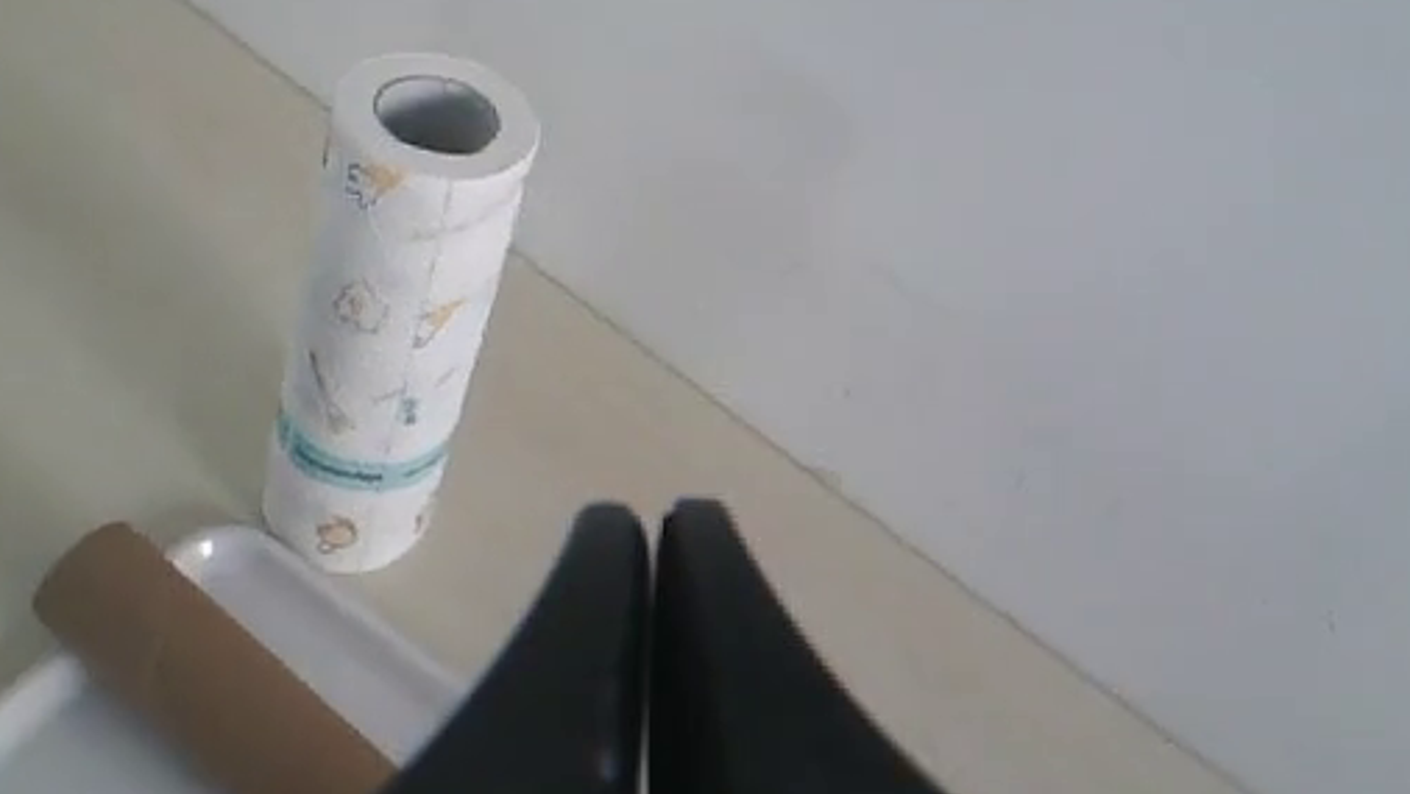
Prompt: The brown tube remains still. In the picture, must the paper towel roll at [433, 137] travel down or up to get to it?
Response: down

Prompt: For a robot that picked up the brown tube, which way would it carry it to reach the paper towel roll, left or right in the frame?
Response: right

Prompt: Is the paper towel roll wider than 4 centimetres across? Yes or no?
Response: yes

